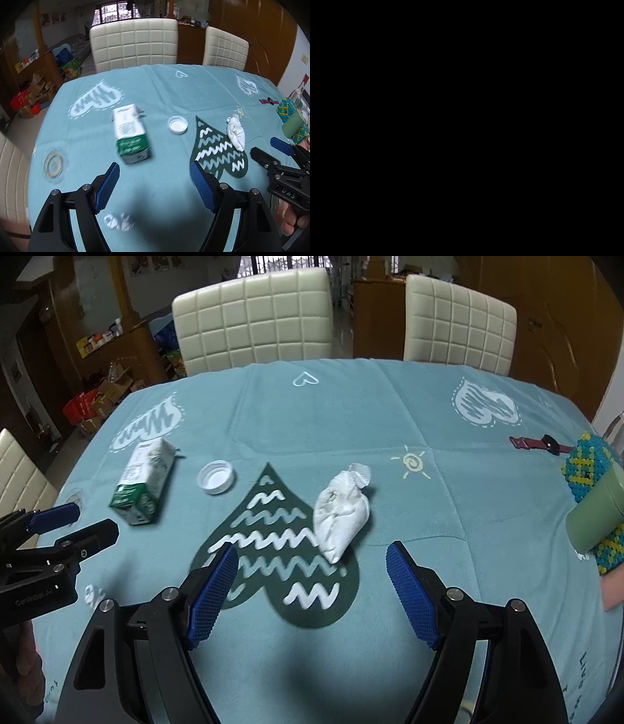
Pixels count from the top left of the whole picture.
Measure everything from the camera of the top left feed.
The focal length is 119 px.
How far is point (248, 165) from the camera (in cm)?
19.1
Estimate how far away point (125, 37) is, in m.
0.379
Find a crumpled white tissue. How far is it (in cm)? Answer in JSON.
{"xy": [236, 133], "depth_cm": 21.3}
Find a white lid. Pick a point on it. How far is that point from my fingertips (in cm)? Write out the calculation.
Where the fingertips would meet: at (154, 162), depth ~ 13.1 cm
White lid: at (177, 125), depth ~ 23.7 cm
Forward = object depth - fingertip depth = 23.7 - 13.1 = 10.6 cm
Right of the fingertips ~ 4.6 cm
Down from the fingertips ~ -4.8 cm
Distance = sqrt(forward**2 + right**2 + down**2) = sqrt(10.6**2 + 4.6**2 + (-4.8)**2) = 12.5 cm
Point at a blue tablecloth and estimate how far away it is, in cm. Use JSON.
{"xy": [174, 93], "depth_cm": 30.8}
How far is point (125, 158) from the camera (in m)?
0.176
